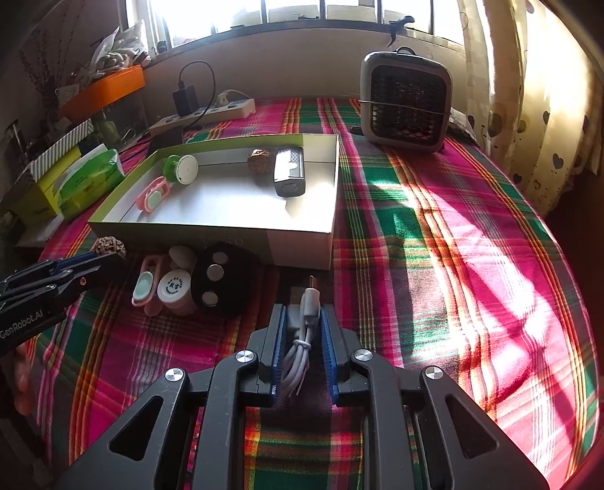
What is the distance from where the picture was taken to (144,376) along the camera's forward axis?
0.361 ft

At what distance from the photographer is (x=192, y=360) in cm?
11.9

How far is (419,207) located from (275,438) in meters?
0.21

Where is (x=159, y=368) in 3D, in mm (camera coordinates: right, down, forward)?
(-90, 74, 115)

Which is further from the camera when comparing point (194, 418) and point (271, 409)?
point (271, 409)

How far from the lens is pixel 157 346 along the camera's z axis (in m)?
0.12

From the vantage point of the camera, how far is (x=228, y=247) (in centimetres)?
14.5

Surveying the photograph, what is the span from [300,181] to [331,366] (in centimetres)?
15.5

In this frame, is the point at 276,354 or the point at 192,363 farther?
the point at 192,363

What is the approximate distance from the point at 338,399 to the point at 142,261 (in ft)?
0.63

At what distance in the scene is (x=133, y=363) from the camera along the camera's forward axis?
0.12 metres

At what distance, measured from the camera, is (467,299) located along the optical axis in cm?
13.1

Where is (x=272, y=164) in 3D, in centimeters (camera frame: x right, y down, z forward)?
(-2.9, -9.3, 22.8)

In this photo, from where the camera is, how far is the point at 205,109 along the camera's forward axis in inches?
14.95

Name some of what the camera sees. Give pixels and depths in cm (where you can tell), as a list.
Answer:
- pink clip (145, 285): 13.1 cm
- bundled white cable (302, 339)
- small round white jar (174, 288): 13.2 cm

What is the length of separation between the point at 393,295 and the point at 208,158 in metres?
0.26

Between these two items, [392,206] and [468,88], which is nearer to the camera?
[392,206]

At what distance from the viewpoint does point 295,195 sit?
20.3 cm
